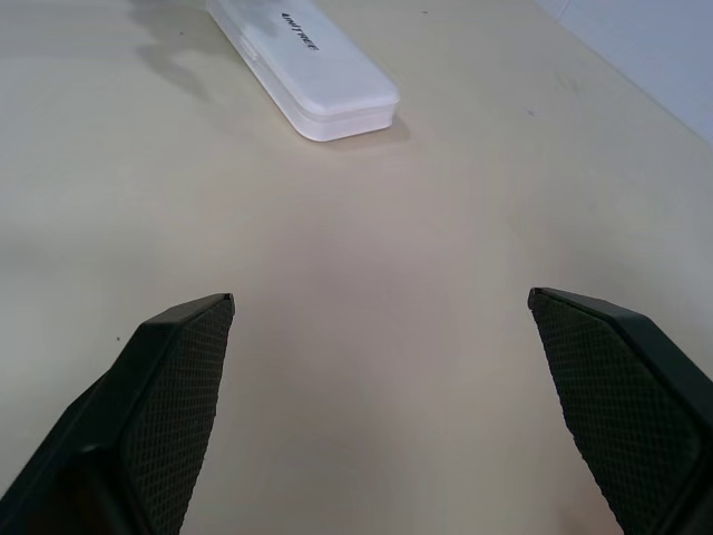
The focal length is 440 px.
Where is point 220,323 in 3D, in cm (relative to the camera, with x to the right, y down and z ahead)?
(-2.8, 1.2, 9.5)

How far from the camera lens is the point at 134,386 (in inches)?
2.42

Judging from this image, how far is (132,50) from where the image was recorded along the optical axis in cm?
29.2

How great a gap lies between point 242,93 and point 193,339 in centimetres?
26.1

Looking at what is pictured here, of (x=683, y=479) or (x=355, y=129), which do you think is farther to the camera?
(x=355, y=129)

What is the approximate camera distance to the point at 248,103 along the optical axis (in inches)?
11.57

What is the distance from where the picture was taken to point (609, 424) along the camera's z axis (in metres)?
0.073

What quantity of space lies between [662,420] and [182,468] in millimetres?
73

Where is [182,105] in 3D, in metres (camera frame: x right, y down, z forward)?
(-0.106, -0.102, 0.274)

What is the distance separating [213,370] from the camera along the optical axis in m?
0.090

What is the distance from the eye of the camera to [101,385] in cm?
6.2

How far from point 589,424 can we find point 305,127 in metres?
0.234

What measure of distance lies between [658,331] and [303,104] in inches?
9.04

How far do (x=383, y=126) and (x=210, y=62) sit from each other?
0.428 feet

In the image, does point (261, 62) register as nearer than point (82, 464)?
No

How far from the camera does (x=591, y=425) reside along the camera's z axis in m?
0.078

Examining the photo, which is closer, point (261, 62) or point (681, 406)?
point (681, 406)

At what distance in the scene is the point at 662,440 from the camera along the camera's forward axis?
0.201ft

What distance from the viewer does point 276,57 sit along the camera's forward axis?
273 mm

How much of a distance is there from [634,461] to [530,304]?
44 mm

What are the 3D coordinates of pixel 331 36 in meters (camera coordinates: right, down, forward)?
(-0.013, -0.160, 0.302)
